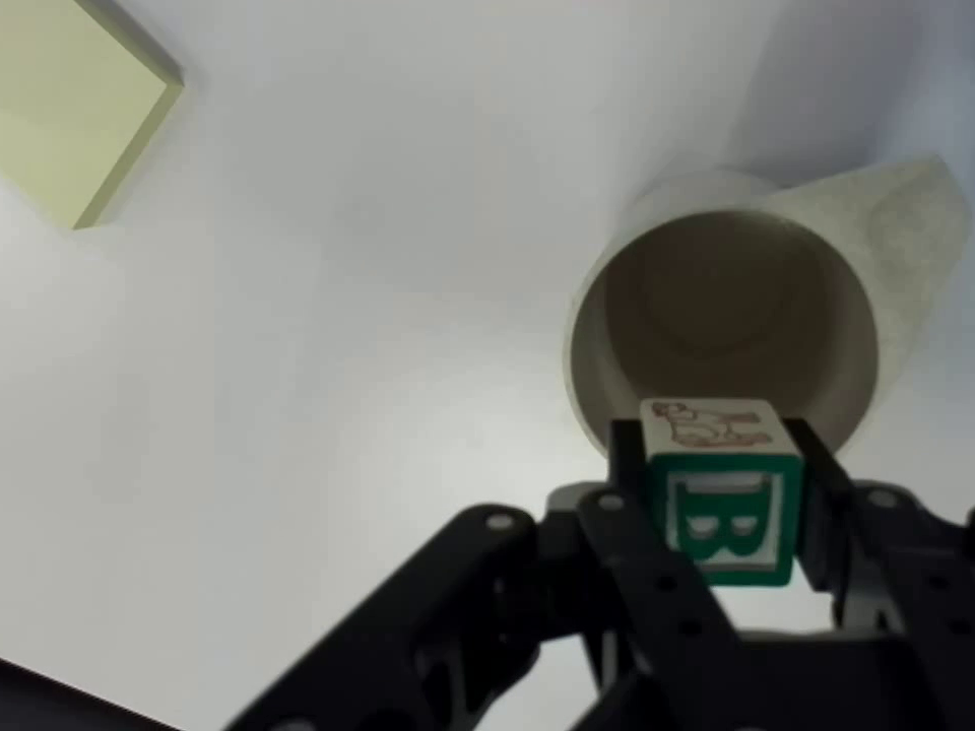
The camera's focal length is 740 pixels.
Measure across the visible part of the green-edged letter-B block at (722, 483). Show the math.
True span ≈ 4.2 cm
Endpoints: (722, 399), (722, 585)
Span in the image = 585 − 399 = 186 px
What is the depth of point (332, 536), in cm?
34.2
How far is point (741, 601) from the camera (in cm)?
32.9
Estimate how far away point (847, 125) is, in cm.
25.1
